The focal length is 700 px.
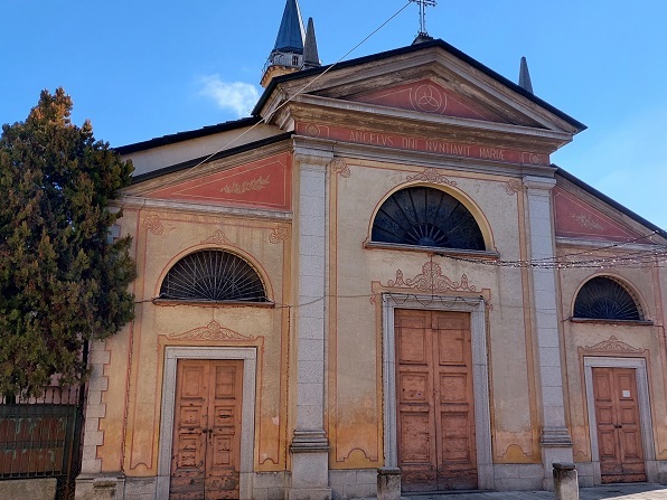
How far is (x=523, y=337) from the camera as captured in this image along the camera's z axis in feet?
47.1

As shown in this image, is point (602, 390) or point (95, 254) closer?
point (95, 254)

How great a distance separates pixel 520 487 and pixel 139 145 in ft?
33.8

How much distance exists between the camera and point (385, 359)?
43.8 ft

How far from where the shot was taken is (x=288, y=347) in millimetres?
13056

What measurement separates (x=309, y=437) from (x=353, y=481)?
1154 millimetres

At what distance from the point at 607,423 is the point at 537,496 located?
2.77 meters

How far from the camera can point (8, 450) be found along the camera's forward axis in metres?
11.3

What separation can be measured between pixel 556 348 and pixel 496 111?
5.33 metres

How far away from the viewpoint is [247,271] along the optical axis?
13.4m

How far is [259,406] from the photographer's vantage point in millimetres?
12710

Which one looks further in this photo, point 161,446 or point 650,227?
point 650,227

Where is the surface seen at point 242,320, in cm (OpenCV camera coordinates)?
(-166, 129, 1294)

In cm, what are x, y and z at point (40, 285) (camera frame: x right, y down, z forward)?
(-459, 56, 1128)

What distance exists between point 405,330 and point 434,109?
4879 mm

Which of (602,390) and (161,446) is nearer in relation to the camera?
(161,446)

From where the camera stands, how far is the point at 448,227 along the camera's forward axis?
14.8 meters

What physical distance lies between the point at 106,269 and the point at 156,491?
382cm

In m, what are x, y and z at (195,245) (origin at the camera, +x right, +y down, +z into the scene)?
(-2.53, -0.08, 13.06)

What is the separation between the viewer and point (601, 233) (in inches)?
622

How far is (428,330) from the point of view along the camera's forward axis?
1394 centimetres
